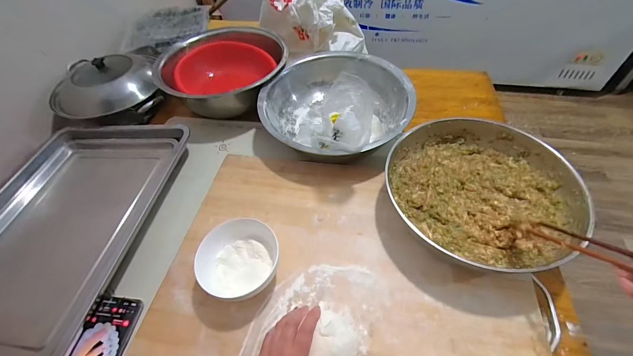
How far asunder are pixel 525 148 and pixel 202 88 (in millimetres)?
786

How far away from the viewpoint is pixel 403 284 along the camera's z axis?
18.38 inches

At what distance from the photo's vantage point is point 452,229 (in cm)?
48.6

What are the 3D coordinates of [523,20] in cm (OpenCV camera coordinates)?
(94.1, -71.6, 132.7)

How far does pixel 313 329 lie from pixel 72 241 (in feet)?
1.741

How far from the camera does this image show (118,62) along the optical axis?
81.4 centimetres

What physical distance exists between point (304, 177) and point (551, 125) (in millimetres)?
1435

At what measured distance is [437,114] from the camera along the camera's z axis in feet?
2.431

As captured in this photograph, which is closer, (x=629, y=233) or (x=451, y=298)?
(x=451, y=298)

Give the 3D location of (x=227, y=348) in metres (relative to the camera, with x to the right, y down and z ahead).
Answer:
(-0.130, 0.250, 0.429)

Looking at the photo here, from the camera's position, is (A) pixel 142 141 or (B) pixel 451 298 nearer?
(B) pixel 451 298

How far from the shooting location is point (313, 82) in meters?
0.755

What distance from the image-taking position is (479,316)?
431 mm

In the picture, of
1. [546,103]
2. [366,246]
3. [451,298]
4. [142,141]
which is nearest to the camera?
[451,298]

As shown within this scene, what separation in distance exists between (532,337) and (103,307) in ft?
2.189

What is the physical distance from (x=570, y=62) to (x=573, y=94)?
23.8 centimetres

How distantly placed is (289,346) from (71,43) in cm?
112.6

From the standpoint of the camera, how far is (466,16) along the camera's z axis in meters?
1.343

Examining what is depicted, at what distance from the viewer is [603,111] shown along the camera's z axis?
149.2 cm

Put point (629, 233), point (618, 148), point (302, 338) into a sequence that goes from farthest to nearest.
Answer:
1. point (618, 148)
2. point (629, 233)
3. point (302, 338)

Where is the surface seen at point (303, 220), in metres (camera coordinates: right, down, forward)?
(-0.025, 0.080, 0.553)

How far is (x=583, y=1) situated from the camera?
122.7 centimetres

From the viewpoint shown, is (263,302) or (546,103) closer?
(263,302)
